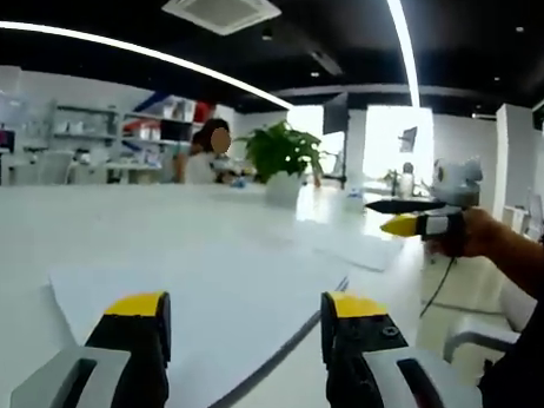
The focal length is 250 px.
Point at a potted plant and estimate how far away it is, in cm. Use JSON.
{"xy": [282, 152], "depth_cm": 91.9}
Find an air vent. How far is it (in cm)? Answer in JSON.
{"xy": [219, 2], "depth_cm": 198.0}
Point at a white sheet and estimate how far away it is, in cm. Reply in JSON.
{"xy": [245, 296], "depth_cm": 23.8}
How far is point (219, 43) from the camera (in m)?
3.48
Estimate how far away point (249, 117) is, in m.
6.63
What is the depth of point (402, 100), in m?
4.62
